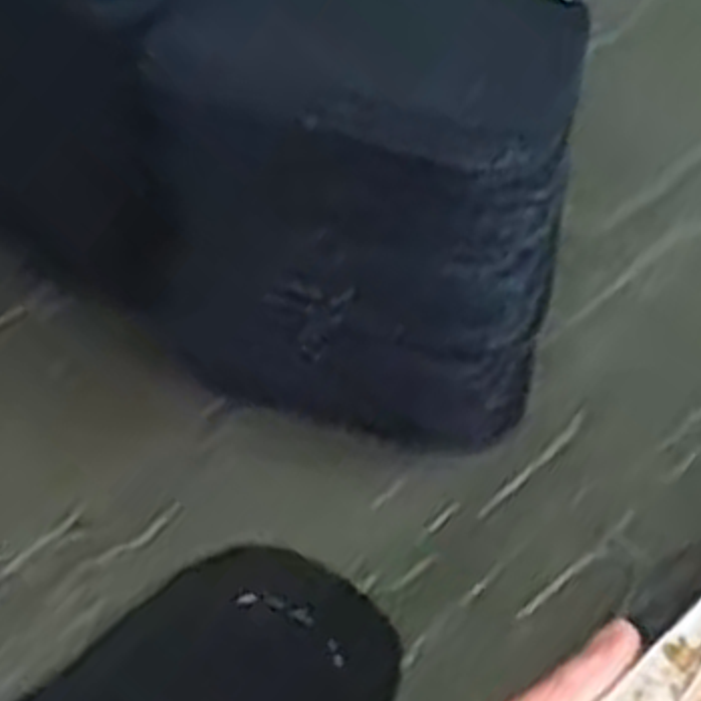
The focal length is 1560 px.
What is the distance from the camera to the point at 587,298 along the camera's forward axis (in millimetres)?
543

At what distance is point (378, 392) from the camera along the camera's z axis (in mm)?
499

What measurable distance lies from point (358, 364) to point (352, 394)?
0.020 meters

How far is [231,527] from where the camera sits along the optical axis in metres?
0.496

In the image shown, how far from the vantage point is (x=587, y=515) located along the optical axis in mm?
498

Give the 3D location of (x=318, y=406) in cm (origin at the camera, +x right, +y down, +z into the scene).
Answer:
(-1.0, 1.9, 51.6)

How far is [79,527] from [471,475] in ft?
0.417

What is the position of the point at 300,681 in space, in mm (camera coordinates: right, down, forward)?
(-15, 100, 467)

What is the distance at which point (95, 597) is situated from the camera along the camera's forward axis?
1.598 ft

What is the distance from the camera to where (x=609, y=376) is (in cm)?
52.7

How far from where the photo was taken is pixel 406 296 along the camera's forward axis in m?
0.455

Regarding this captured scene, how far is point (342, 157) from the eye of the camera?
1.335 ft

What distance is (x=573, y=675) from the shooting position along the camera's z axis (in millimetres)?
381

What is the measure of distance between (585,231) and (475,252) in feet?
0.461

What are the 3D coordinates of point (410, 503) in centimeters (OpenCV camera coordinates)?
(1.9, 4.9, 50.2)

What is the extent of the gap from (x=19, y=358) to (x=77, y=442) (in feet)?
0.140
